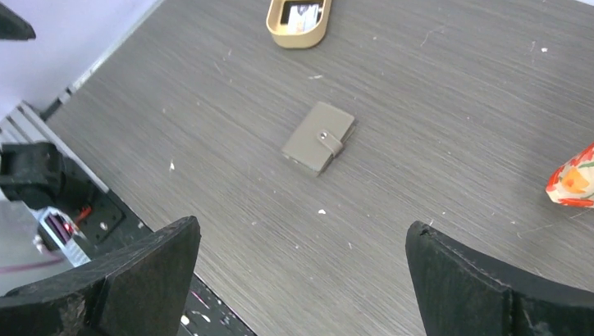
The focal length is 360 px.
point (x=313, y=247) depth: 0.506m
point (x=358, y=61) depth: 0.607m
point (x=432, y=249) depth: 0.114m
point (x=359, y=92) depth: 0.583m
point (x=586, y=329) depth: 0.051m
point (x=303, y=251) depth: 0.508m
